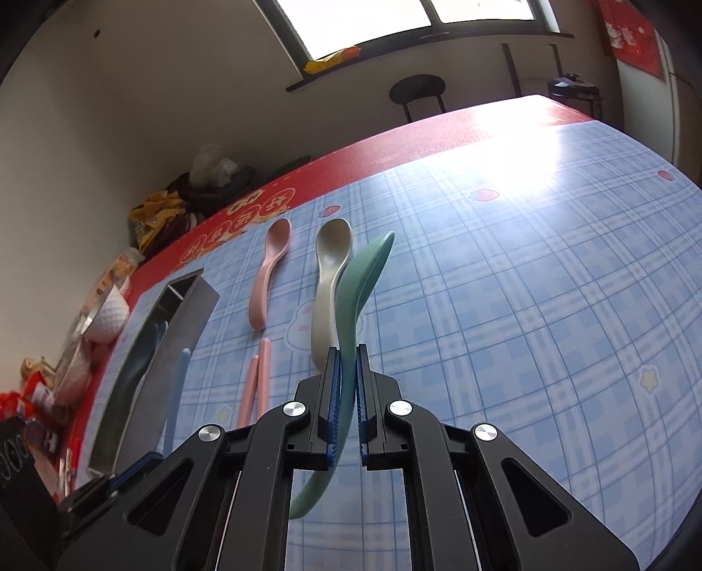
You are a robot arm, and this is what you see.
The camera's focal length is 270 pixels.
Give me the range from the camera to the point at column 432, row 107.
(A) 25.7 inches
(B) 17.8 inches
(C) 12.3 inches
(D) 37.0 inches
D
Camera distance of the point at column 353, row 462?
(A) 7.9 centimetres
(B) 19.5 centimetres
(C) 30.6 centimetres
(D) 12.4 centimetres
D
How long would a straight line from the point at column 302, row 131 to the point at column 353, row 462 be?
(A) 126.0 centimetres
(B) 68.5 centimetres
A
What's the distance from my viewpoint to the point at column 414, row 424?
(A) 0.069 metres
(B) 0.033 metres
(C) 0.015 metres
A
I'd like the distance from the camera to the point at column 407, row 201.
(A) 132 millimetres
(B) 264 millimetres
B
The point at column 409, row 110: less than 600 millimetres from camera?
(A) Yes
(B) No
B
